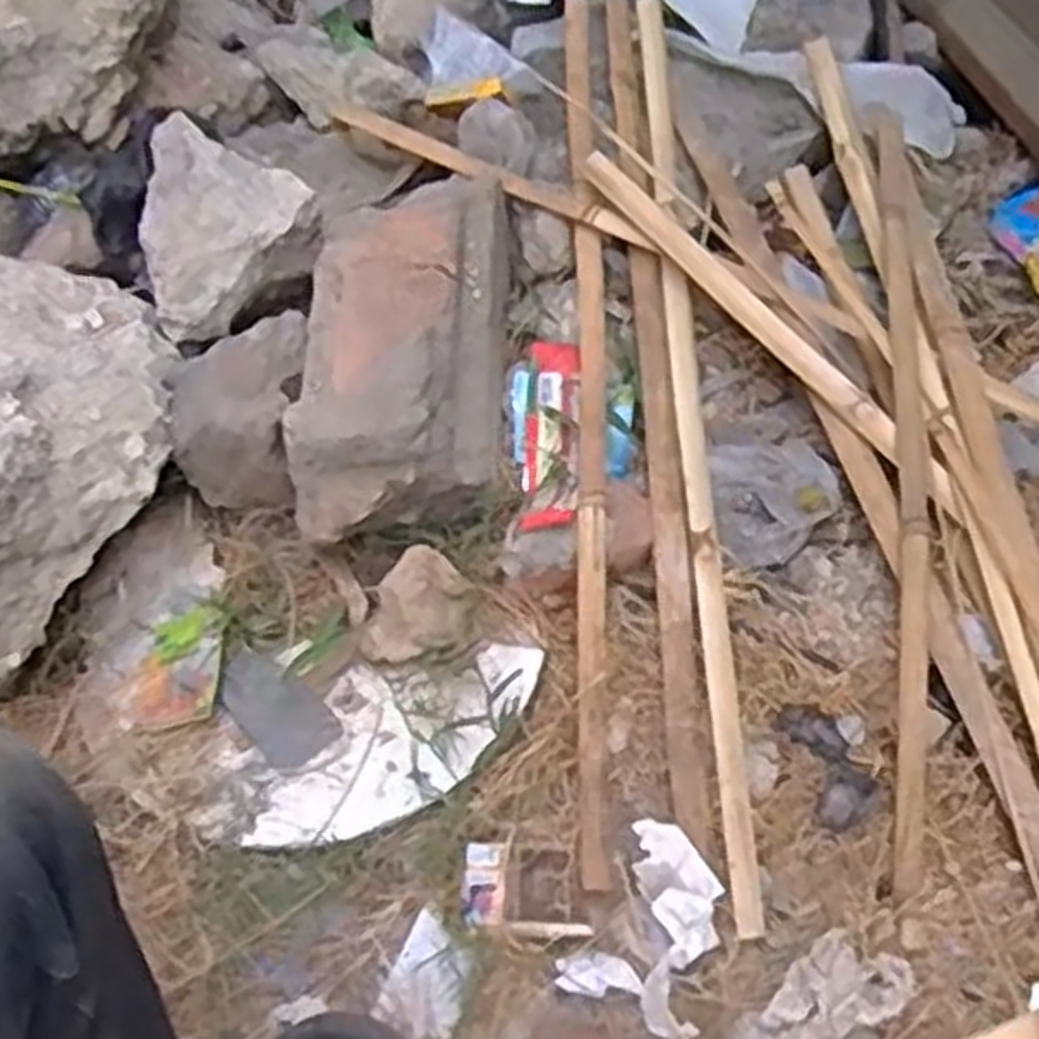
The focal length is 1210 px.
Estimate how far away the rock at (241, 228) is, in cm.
107.8
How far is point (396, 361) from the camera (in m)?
0.94
